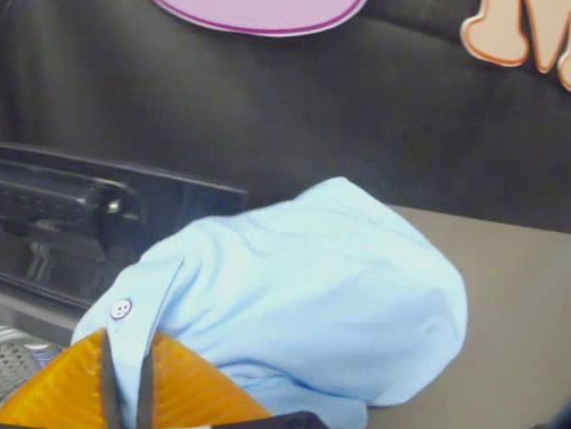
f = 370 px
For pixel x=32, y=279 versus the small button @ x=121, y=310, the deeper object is pixel x=32, y=279.
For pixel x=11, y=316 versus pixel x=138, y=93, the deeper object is pixel x=138, y=93.
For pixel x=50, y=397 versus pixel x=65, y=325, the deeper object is pixel x=65, y=325.
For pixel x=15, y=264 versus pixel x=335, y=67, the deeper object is pixel x=335, y=67.
